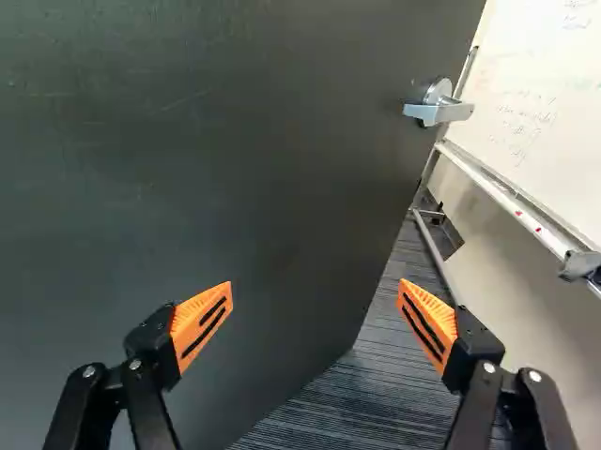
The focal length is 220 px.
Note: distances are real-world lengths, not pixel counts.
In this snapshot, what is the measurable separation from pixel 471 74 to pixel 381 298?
1436 millimetres

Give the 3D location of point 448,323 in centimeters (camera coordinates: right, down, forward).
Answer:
(8.0, 5.1, 12.7)

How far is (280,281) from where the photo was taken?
42.2cm

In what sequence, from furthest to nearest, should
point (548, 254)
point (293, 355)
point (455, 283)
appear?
point (455, 283), point (548, 254), point (293, 355)

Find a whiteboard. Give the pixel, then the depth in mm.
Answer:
(535, 94), 849 mm

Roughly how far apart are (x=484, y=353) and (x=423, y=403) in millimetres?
1067

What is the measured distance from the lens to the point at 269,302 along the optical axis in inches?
17.19

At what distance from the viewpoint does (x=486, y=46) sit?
1194 millimetres

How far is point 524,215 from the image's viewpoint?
2.582ft

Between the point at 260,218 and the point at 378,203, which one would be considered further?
the point at 378,203

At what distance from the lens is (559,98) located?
0.75 metres

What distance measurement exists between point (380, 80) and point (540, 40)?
112.3cm

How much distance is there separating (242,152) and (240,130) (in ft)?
0.07

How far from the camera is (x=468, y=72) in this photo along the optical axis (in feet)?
4.37

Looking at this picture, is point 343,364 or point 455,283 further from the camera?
point 455,283

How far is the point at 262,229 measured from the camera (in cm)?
32.7

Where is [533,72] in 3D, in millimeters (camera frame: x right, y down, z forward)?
(912, -653, 868)

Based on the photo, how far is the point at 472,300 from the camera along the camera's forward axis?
3.858ft
